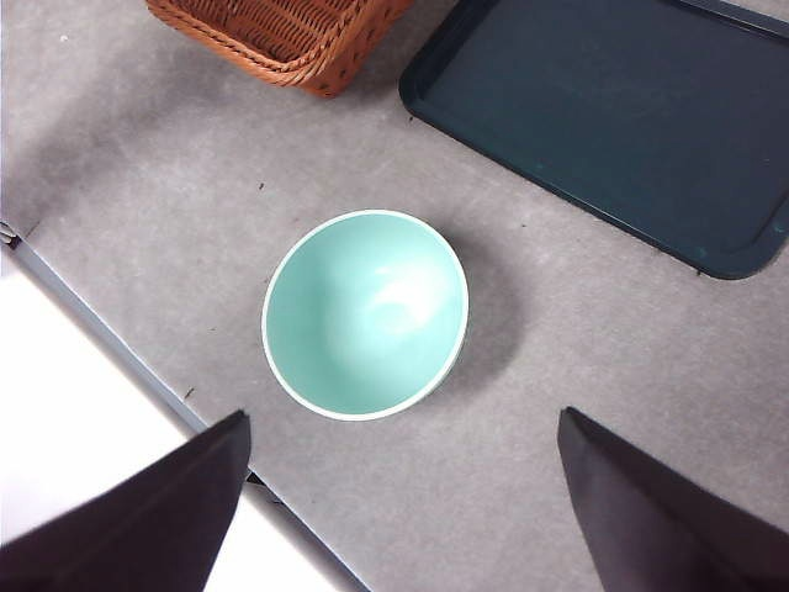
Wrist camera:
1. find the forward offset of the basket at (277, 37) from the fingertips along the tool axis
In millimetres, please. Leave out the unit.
392
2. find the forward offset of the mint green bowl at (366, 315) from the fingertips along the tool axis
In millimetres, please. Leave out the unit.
226
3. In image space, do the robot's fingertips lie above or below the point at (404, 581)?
Above
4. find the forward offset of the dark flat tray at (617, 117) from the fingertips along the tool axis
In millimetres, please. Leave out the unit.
268
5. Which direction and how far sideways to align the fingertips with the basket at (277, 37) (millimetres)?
102 left
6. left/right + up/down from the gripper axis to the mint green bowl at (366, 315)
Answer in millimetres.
25 left; 70 down
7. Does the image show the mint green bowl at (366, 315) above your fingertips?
Yes
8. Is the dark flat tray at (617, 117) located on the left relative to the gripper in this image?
No
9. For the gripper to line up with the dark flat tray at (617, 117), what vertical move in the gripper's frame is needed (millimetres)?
48 up
